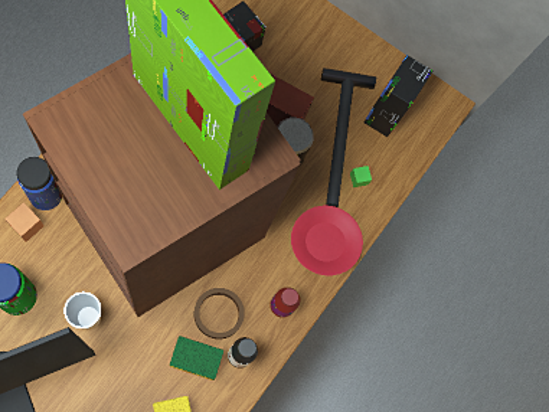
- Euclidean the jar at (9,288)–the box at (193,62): 62 centimetres
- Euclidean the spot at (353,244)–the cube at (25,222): 63 centimetres
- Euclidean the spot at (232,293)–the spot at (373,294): 91 centimetres
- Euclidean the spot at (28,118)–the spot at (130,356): 53 centimetres
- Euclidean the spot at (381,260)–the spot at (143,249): 136 centimetres
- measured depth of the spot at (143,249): 98 centimetres
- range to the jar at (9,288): 120 centimetres
